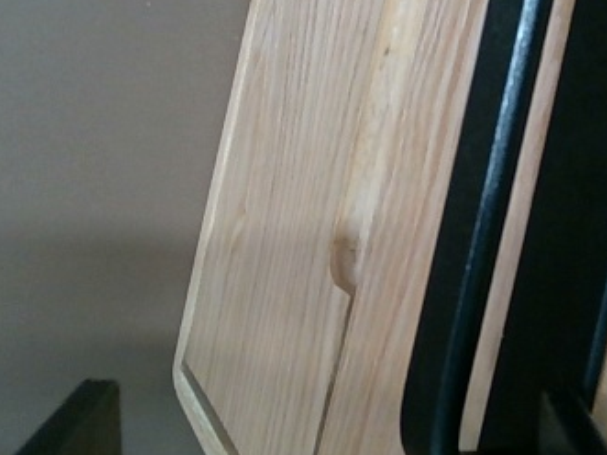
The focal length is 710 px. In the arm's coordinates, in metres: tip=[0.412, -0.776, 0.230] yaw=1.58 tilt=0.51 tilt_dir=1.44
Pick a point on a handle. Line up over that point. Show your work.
Handle: at (512, 140)
Where the gripper would land: (133, 150)
Gap right in the picture: about 0.027 m
Gap up in the picture: about 0.055 m
Picture right, in the arm's axes = (cos(yaw), sin(yaw)) = (cos(1.58), sin(1.58)) = (-0.009, 1.000)
Picture up, in the arm's axes = (-sin(yaw), cos(yaw)) = (-1.000, -0.009)
Move = gap right * picture right + gap up * picture up = 0.027 * (-0.009, 1.000) + 0.055 * (-1.000, -0.009) = (-0.055, 0.027) m
Goal = tip + move = (0.412, -0.776) + (-0.055, 0.027) = (0.357, -0.749) m
Length of the move = sqrt((-0.055)^2 + 0.027^2) = 0.061 m
Already lined up (within 0.02 m)? 0.061 >= 0.02, so no
